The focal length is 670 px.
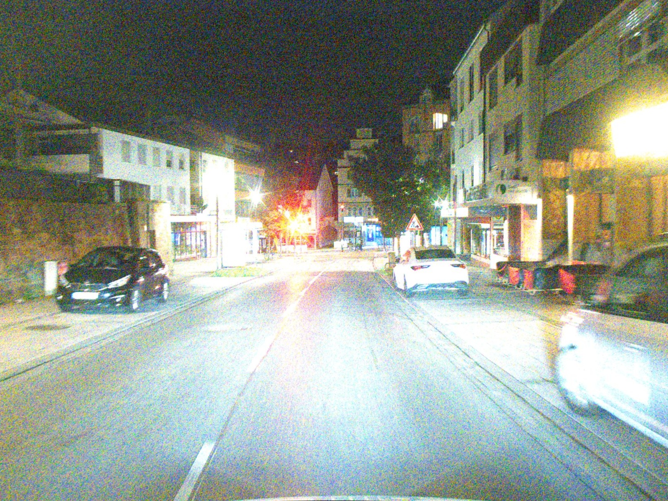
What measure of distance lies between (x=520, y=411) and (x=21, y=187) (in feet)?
59.9

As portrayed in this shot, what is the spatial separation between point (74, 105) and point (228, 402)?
161ft

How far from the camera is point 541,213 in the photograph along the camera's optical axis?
2515 cm

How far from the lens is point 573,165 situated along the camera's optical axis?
69.9ft

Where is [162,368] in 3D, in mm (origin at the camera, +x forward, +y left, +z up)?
(8587, 2190, -1433)

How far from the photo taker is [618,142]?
13.5 meters

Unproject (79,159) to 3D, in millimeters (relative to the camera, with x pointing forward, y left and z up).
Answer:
(45579, 17270, 5901)

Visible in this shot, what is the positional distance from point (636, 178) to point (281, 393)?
13679 mm

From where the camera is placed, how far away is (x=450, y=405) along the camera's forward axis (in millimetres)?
6857

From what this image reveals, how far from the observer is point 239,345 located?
1054 cm

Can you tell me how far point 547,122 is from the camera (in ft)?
79.0

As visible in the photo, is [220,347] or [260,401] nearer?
[260,401]

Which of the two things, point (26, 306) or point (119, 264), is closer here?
point (26, 306)

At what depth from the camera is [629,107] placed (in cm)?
1626

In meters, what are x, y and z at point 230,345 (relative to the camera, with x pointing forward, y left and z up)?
(10.54, 1.63, -1.41)

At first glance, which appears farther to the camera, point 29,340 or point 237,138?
point 237,138

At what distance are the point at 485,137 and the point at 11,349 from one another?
2837 centimetres

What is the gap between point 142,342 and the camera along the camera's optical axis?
36.9 feet

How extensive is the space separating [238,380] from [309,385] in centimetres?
86

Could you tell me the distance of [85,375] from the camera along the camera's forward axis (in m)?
8.38

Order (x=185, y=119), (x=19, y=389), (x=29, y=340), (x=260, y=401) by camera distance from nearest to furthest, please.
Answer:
1. (x=260, y=401)
2. (x=19, y=389)
3. (x=29, y=340)
4. (x=185, y=119)

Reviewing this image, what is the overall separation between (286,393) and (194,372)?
170cm

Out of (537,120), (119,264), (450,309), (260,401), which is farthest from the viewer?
(537,120)
